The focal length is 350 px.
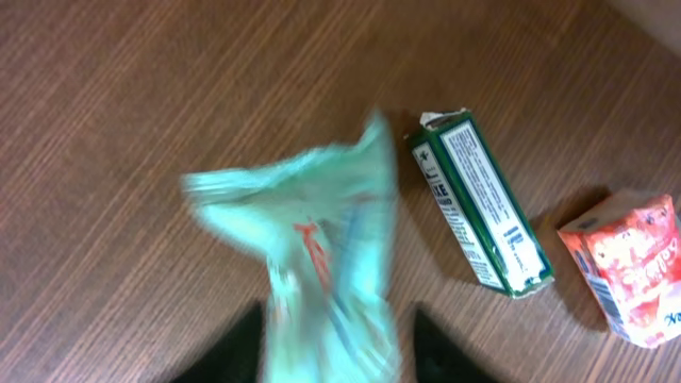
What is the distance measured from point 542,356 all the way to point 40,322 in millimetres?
272

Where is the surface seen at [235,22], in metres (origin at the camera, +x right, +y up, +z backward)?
(-0.056, 0.092, -0.190)

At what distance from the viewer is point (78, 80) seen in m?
0.178

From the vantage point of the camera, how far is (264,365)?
181 millimetres

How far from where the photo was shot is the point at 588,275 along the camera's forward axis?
19.8 cm

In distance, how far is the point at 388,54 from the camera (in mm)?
200

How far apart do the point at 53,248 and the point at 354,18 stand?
0.661 feet

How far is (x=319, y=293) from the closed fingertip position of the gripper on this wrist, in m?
0.095

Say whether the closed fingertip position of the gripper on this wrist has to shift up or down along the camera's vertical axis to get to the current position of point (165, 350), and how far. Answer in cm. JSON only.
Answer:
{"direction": "down", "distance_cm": 4.8}

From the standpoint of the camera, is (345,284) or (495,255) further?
(345,284)

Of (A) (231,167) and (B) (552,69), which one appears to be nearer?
(A) (231,167)

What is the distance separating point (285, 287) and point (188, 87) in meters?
0.119

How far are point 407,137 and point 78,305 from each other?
7.63 inches

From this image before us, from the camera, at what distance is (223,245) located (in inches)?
7.21

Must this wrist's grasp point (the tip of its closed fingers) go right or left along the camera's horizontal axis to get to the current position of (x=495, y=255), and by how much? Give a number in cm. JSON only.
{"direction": "right", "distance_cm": 7.7}

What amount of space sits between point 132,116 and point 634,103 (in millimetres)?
302

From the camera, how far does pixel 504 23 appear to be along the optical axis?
0.691 ft

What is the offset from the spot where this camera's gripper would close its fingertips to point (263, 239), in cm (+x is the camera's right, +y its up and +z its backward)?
(-3.9, 0.8, -9.0)

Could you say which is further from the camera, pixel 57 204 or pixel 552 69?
pixel 552 69

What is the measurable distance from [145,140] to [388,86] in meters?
0.136

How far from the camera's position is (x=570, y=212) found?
0.209m

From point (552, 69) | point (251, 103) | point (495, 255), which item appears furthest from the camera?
point (552, 69)

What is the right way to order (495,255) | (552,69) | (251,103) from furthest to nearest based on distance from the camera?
(552,69), (251,103), (495,255)

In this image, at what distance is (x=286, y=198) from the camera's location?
0.187 metres

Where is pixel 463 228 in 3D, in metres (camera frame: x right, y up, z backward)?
(0.066, -0.020, -0.181)

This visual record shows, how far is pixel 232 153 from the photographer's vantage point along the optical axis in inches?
7.32

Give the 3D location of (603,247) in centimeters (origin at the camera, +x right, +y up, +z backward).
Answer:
(14.3, -3.1, -18.4)
